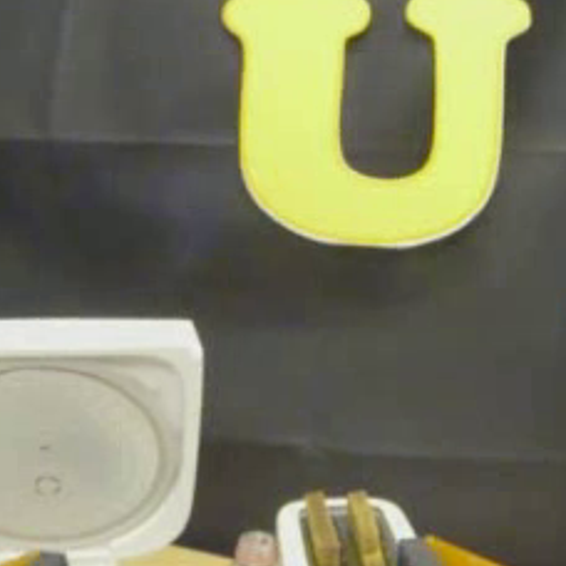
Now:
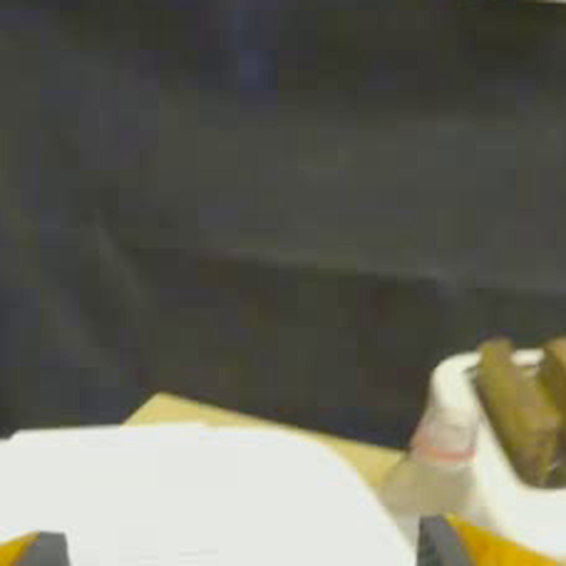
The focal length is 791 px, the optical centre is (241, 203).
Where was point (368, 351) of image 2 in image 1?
[249, 497]
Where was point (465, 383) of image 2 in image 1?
[295, 521]
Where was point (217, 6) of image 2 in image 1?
[135, 247]
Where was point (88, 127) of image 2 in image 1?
hidden
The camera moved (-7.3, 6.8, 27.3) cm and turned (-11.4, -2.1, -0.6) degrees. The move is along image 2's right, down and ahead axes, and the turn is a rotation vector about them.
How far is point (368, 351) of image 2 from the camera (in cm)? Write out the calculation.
Match in image 1: (249, 497)
Lens distortion: too large to triangulate
Estimated depth ≈ 74.0 cm
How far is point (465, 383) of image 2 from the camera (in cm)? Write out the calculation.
Match in image 1: (295, 521)
Lens distortion: too large to triangulate
Estimated depth ≈ 52.4 cm
